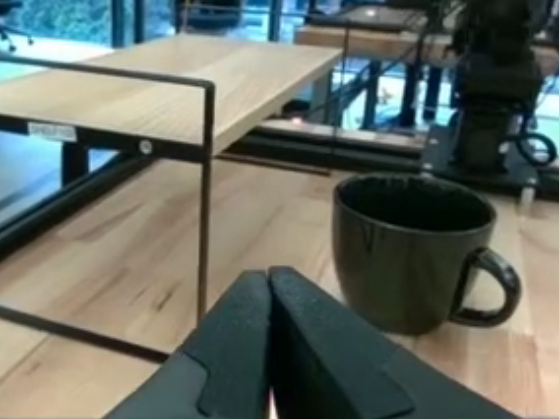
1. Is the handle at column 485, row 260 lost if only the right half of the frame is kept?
no
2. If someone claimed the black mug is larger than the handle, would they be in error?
no
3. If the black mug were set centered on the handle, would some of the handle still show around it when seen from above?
no
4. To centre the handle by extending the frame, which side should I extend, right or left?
right
